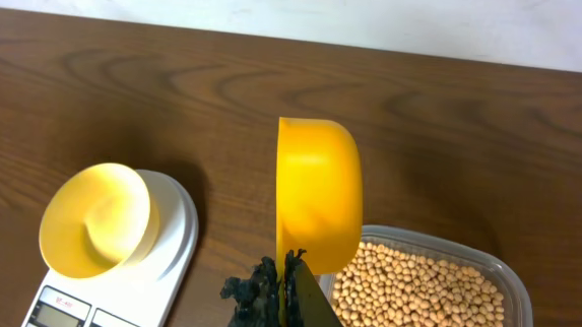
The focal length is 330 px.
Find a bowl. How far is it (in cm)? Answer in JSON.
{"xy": [99, 226], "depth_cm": 36.7}
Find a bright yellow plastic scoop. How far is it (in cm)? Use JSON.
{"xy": [307, 166], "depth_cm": 11.2}
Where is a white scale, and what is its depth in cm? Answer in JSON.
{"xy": [94, 316], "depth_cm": 34.7}
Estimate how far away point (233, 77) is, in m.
0.485
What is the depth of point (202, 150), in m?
0.438
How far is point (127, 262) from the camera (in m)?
0.307
